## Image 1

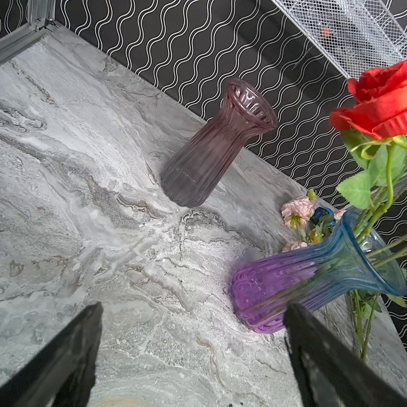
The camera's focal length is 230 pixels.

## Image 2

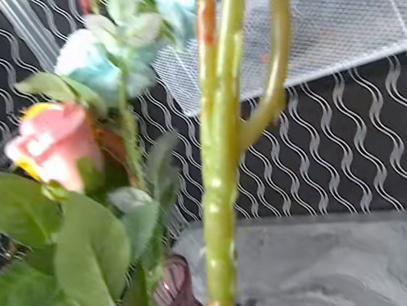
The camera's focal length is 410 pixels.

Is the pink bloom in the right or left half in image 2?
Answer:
left
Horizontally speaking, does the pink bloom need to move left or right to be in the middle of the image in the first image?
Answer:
left
